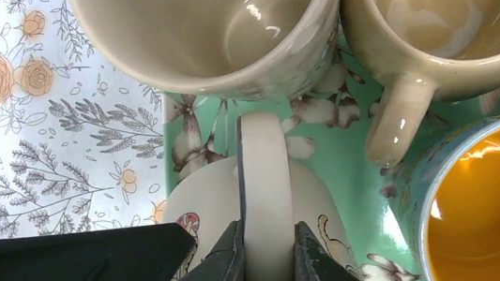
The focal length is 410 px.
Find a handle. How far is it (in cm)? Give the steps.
Pixel: (265, 180)
Edges: (240, 210), (292, 206)
Size in the image = √((292 − 240)² + (210 − 206)²) = 52 px
True size ≈ 1.5 cm
Depth = focal length × true size ÷ size in the image = 410 × 1.5 ÷ 52 = 11.8 cm
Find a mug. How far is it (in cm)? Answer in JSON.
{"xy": [455, 17], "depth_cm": 23.4}
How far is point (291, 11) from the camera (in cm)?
25.7
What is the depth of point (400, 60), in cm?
16.8
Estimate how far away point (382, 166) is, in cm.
19.4
